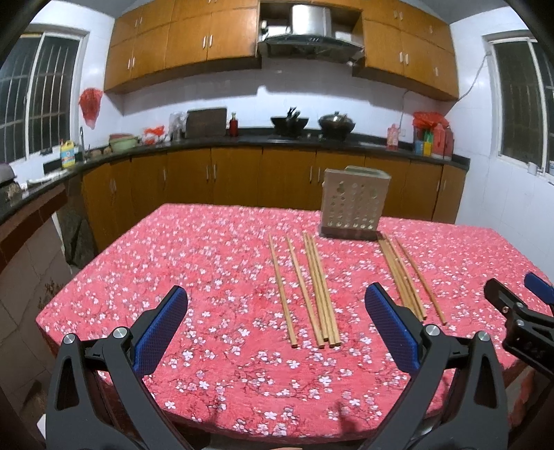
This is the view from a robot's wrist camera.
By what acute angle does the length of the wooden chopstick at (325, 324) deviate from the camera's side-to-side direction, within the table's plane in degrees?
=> 90 deg.
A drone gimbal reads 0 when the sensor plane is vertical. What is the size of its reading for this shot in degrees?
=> 26 deg.
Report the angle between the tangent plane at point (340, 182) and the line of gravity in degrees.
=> 7 deg.
